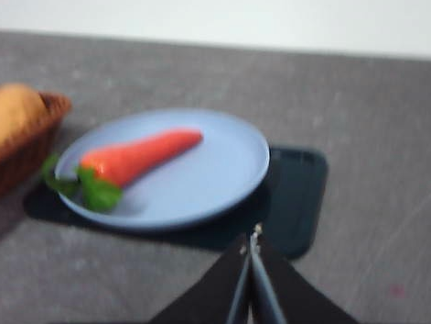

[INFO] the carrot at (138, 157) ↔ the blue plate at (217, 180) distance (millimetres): 78
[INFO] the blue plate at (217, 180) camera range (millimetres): 403
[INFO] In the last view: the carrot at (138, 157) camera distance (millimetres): 402
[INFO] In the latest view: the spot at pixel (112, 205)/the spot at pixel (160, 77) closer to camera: spot at pixel (112, 205)
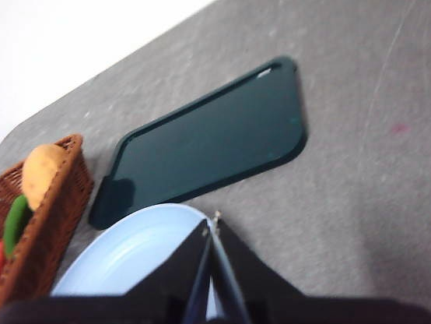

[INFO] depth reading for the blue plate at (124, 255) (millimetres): 333
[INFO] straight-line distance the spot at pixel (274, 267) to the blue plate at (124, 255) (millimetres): 157
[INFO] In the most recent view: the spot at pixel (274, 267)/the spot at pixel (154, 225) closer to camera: spot at pixel (274, 267)
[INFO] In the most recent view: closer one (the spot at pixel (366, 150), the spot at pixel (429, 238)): spot at pixel (429, 238)
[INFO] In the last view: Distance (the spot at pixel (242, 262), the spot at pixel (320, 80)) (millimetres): 289
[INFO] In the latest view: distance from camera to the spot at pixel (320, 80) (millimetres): 345
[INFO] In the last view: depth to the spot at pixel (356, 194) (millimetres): 245
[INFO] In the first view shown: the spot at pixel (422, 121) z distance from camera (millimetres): 491
